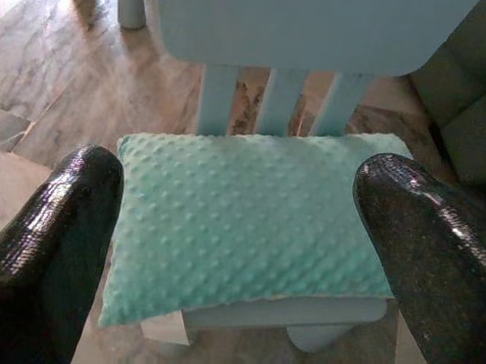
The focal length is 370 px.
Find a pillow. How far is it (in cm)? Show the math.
Position in the image: (249, 223)
Edge pixels: (254, 135), (254, 298)
Span in pixels = 298 - 135 = 163 px
Physical span ≈ 20.9 cm
Distance = focal length · physical span / span in pixels = 370 · 20.9 / 163 = 47.4 cm
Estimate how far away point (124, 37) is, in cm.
108.5
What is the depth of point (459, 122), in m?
0.89
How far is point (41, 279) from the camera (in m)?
0.06
